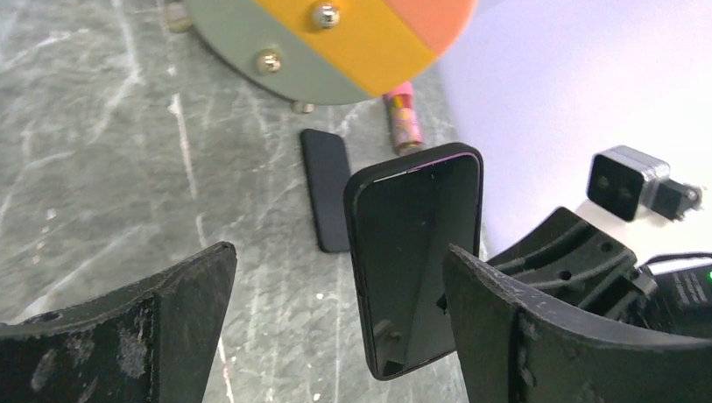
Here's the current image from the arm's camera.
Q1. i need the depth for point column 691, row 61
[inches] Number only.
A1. 23.8

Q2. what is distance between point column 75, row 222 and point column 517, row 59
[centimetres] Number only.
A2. 79.9

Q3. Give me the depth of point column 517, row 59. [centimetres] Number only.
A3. 77.6

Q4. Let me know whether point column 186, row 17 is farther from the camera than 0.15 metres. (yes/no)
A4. Yes

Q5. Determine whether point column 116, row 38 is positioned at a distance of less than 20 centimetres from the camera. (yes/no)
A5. No

